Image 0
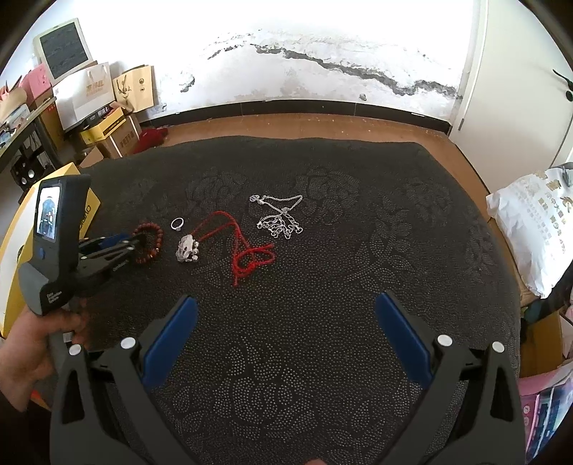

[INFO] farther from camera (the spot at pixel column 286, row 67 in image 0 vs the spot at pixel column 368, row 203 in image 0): The spot at pixel column 286, row 67 in image 0.
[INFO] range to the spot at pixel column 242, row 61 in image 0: 105.8cm.
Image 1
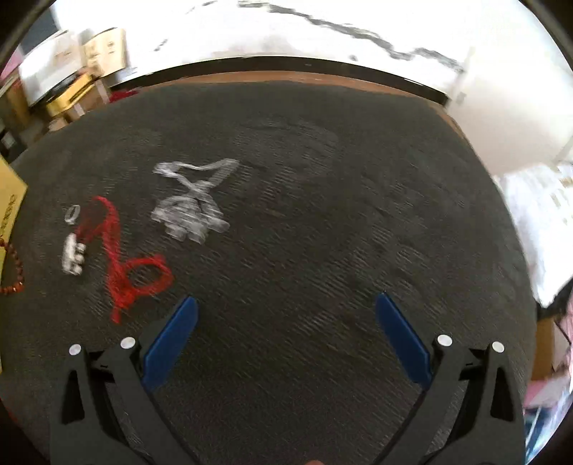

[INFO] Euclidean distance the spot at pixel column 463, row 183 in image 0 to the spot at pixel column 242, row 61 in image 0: 155.7cm.
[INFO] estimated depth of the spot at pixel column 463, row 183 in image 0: 97.1cm.
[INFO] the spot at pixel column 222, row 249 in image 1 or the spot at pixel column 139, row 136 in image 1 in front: The spot at pixel column 222, row 249 in image 1.
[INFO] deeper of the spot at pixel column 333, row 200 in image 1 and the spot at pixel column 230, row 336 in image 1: The spot at pixel column 333, row 200 in image 1.
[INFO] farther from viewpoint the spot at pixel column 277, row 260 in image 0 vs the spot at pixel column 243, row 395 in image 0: The spot at pixel column 277, row 260 in image 0.
